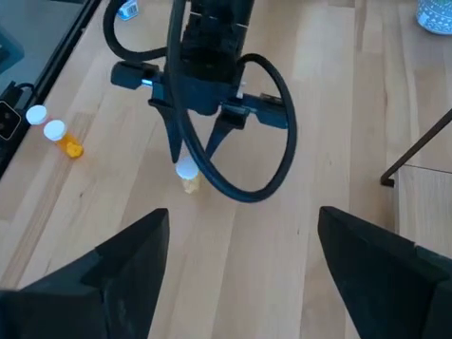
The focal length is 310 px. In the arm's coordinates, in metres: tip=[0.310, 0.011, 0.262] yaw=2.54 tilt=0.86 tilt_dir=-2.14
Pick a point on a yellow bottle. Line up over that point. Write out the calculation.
Yellow bottle: at (189, 176)
Spot straight below the gripper: (237, 301)
Error right in the picture ≈ -0.054 m
Error up in the picture ≈ 0.130 m
Picture right, in the arm's axes = (cos(yaw), sin(yaw)) = (cos(2.54), sin(2.54)) = (-0.824, 0.566)
Picture up, in the arm's axes = (-sin(yaw), cos(yaw)) = (-0.566, -0.824)
Move = error right * picture right + error up * picture up = -0.054 * (-0.824, 0.566) + 0.130 * (-0.566, -0.824) = (-0.029, -0.138) m
New position = tip + move = (0.310, 0.011) + (-0.029, -0.138) = (0.281, -0.127) m
Length of the move = sqrt((-0.029)^2 + (-0.138)^2) = 0.141 m
Lined up to begin with (within 0.02 m)? 0.141 >= 0.02, so no
